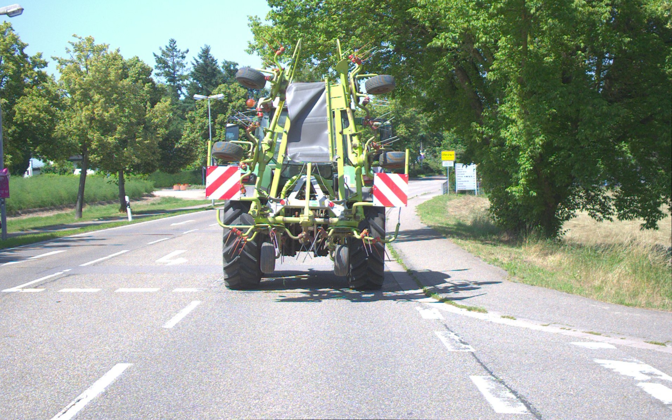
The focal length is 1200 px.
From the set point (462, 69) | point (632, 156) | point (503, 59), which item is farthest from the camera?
point (462, 69)

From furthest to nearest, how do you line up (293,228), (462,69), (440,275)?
(462,69)
(440,275)
(293,228)

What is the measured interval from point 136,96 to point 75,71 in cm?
312

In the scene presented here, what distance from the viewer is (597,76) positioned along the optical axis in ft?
84.5

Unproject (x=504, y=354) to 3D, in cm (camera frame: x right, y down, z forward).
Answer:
(153, 132, 1073)

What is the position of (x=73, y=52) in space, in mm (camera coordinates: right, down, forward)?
(-12855, -7518, 59276)

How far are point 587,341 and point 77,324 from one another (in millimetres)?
5307

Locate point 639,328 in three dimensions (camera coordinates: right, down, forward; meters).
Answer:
(3.26, 1.30, 12.79)

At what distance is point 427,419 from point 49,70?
143ft

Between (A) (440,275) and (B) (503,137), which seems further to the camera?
(B) (503,137)

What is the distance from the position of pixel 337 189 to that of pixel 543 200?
1284 centimetres

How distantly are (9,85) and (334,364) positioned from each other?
40237 mm

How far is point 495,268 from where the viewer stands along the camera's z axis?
19651 millimetres

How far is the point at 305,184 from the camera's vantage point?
52.8 feet

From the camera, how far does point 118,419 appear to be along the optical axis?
25.2 ft

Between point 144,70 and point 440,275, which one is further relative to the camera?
point 144,70

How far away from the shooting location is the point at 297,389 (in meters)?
8.82

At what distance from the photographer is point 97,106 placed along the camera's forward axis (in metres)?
55.9

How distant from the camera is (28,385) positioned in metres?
8.89

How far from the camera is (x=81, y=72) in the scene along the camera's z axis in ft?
188

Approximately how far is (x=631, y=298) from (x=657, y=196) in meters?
12.5

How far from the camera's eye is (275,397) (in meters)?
8.47

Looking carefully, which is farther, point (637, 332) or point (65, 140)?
point (65, 140)
